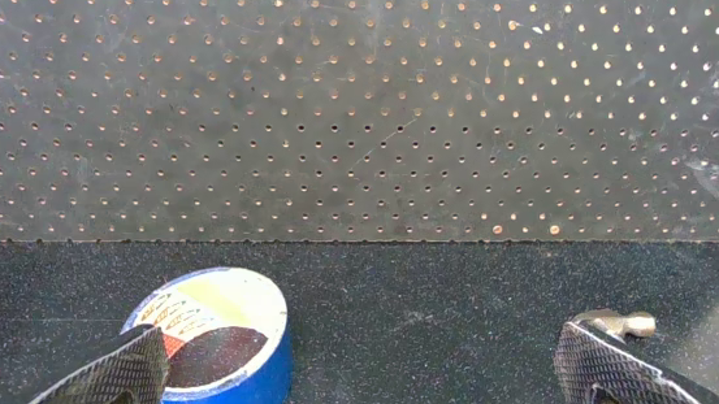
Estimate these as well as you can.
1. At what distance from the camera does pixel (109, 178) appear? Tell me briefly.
13.7in.
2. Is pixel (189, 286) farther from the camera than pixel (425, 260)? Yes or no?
No.
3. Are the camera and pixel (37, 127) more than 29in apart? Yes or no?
No.
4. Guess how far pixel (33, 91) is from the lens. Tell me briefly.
12.4in.
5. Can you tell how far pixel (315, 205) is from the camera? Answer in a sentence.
It's roughly 14.1in from the lens.
